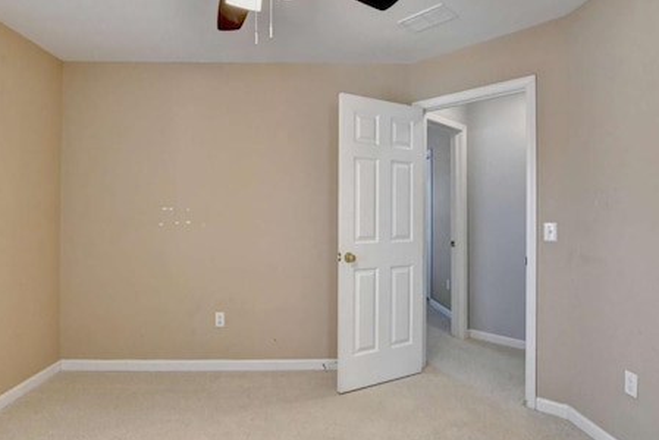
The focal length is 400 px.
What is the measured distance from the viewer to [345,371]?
107 inches

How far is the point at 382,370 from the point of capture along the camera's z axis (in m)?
2.88

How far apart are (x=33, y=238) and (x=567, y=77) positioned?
143 inches

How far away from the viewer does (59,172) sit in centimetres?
306

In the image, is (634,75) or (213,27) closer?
(634,75)

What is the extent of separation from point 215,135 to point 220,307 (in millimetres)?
1341

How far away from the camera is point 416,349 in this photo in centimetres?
307

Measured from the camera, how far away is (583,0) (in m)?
2.23

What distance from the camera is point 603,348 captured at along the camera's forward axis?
7.08 feet

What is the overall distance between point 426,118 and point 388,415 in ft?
7.10

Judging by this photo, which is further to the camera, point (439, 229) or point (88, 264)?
point (439, 229)

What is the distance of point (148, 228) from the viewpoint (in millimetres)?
3118

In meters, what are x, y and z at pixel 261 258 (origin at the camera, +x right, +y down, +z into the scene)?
(-0.53, 0.30, 3.16)

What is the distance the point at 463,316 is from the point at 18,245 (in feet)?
12.3

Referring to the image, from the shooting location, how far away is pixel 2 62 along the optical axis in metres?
2.47

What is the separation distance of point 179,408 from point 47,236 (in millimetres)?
1620

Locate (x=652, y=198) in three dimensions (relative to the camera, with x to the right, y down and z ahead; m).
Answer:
(1.48, -0.10, 1.87)

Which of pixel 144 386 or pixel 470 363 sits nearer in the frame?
pixel 144 386

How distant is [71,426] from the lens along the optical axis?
2258mm

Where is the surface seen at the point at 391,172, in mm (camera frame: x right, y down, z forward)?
(446, -349, 2944)

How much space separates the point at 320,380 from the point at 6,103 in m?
2.78

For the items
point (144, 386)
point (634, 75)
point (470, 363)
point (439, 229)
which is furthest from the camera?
point (439, 229)

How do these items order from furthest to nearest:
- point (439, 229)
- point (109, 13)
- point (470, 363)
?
point (439, 229) > point (470, 363) > point (109, 13)
